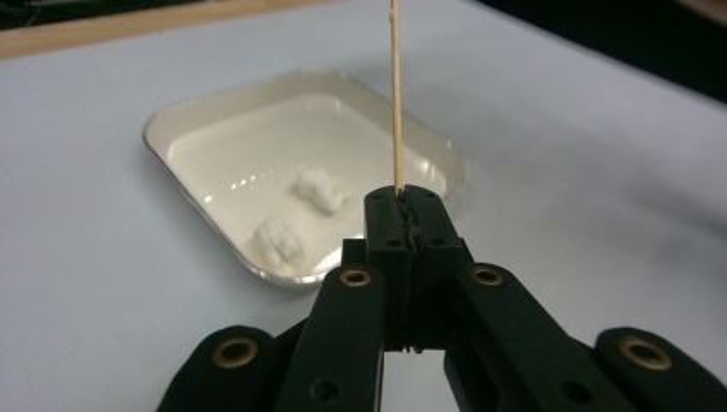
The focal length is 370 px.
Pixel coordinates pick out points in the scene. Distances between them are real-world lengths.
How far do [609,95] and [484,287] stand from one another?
1.348 feet

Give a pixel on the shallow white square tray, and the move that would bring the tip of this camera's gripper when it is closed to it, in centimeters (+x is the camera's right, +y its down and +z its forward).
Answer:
(184, 115), offset (-12.1, -6.4, 11.8)

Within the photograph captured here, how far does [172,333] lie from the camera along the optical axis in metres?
0.153

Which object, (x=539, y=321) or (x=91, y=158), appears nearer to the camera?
(x=539, y=321)

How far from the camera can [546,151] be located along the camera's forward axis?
291mm

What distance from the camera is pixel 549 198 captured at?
0.252 m

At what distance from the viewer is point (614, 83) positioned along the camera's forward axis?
1.344ft

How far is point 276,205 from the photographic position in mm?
208

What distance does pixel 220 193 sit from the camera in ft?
0.681

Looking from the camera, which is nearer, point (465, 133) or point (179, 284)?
point (179, 284)

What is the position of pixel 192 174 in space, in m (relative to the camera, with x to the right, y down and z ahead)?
(-0.098, -0.019, 0.214)

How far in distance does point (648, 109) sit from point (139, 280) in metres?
0.464

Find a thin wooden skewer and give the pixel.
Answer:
(396, 95)

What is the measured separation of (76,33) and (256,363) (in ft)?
1.392

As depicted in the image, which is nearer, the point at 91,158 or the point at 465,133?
the point at 91,158

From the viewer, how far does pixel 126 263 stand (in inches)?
6.78

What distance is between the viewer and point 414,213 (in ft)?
0.313

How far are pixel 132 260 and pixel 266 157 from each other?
95mm

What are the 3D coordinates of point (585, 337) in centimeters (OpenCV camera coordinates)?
(11.0, 6.4, 18.2)
